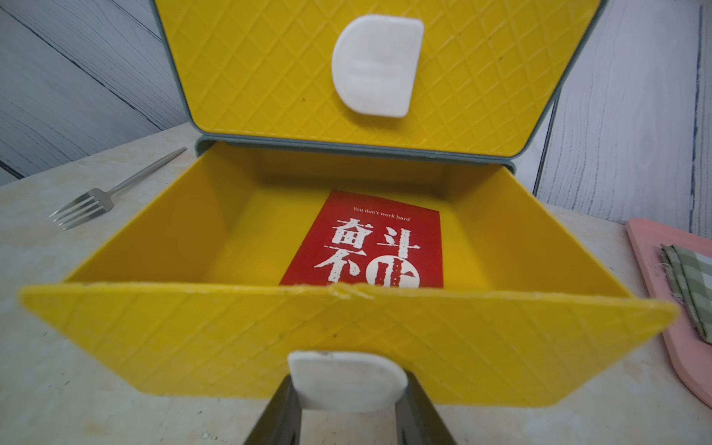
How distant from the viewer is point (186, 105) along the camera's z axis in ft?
0.419

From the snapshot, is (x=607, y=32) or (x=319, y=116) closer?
(x=319, y=116)

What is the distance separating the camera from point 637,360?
0.762 ft

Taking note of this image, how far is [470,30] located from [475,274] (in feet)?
0.413

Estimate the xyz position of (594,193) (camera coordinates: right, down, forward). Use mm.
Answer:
(396, -64, 406)

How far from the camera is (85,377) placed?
0.179 m

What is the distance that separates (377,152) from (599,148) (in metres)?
0.440

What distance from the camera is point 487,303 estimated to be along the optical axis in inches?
2.74

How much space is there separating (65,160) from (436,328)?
2.118 ft

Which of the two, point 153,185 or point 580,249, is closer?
point 580,249

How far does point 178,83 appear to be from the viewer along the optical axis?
122 mm

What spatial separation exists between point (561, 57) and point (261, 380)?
18.4 cm

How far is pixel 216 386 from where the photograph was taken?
100mm

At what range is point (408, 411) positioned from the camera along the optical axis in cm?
7.5

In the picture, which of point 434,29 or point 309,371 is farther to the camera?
point 434,29

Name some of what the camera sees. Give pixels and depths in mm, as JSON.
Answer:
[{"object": "handle", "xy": [346, 369], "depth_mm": 77}]

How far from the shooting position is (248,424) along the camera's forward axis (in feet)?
0.551

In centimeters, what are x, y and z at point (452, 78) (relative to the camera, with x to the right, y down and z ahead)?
(4.8, -7.0, 11.9)
